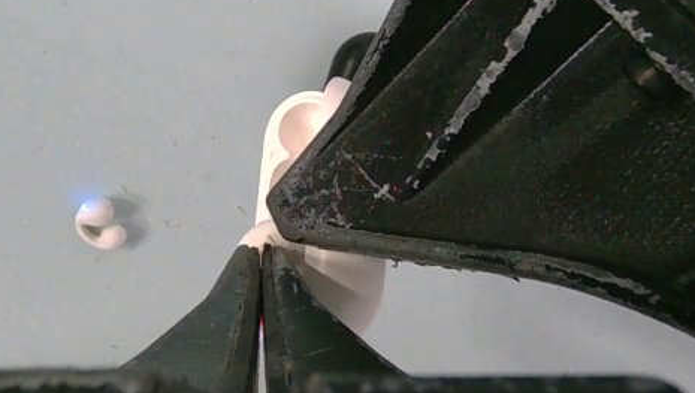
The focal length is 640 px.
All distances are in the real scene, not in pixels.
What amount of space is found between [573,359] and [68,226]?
0.317 m

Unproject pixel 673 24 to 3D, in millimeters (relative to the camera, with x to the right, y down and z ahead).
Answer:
(36, -19, 77)

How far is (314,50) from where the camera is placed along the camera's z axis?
0.337 metres

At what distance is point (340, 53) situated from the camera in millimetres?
328

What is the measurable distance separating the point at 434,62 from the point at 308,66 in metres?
0.229

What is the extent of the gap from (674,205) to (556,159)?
18 mm

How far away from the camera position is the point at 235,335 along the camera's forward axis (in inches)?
3.55

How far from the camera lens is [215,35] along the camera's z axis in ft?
1.051

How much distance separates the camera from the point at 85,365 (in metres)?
0.334

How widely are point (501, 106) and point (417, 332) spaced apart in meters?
0.301

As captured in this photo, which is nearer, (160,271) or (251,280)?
(251,280)

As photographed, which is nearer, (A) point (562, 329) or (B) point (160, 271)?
(B) point (160, 271)

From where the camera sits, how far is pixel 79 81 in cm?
30.5

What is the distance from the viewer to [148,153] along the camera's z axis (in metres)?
0.322

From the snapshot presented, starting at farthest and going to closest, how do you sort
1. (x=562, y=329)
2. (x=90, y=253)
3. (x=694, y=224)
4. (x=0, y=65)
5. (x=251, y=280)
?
1. (x=562, y=329)
2. (x=90, y=253)
3. (x=0, y=65)
4. (x=251, y=280)
5. (x=694, y=224)

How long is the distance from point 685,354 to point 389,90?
409mm

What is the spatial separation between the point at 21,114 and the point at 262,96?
122 millimetres

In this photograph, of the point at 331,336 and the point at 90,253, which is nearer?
the point at 331,336

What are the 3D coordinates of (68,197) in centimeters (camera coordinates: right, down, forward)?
(-14.4, 0.1, 31.5)

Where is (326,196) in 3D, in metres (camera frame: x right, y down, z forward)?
(-0.005, 0.000, 0.131)

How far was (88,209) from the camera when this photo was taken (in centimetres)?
31.1

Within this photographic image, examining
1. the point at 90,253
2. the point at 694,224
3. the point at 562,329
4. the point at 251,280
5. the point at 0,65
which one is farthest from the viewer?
the point at 562,329

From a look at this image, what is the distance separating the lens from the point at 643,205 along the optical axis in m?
0.091
